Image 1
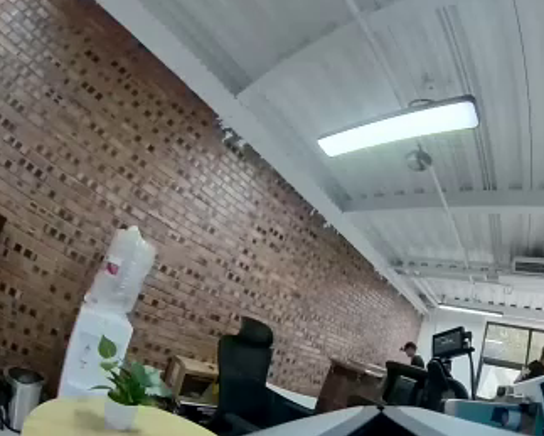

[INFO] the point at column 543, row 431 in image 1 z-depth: 10.2 cm
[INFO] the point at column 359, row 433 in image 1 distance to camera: 6.9 cm
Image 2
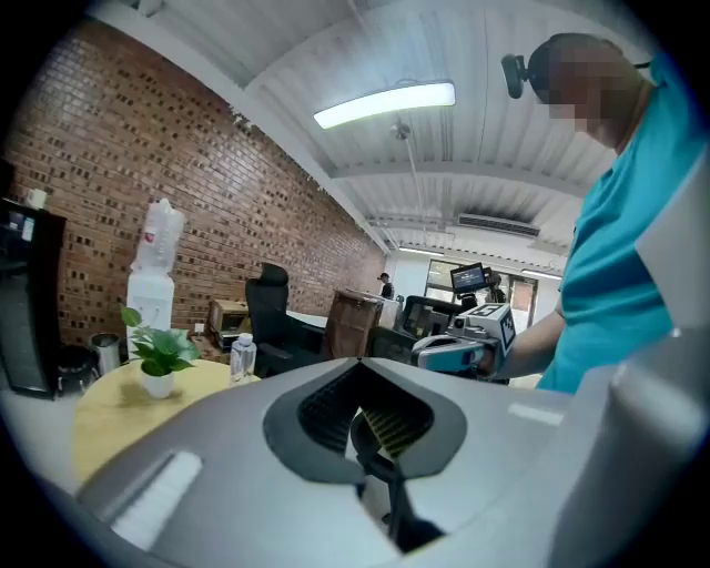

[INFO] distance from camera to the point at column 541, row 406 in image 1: 12.1 cm
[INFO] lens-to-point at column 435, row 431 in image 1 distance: 5.4 cm
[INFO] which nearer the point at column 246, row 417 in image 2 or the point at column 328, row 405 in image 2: the point at column 246, row 417 in image 2
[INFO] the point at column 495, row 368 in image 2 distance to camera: 18.6 cm
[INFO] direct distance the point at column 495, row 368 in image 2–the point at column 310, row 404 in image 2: 26.3 cm
